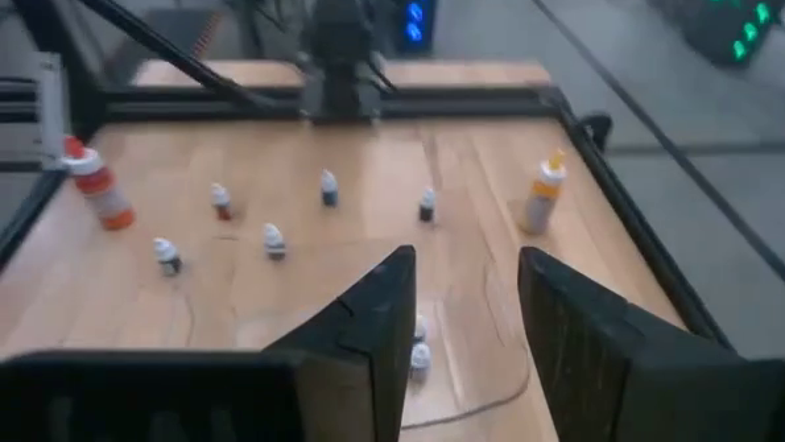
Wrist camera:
how far is the small white-capped bottle at x=273, y=242 off the gripper centerline, left or right (cm)? Round it. left: 17 cm
How far in front of the end effector tip, along its axis, is the small white-capped bottle at x=273, y=242 (cm)? Round it. 32 cm
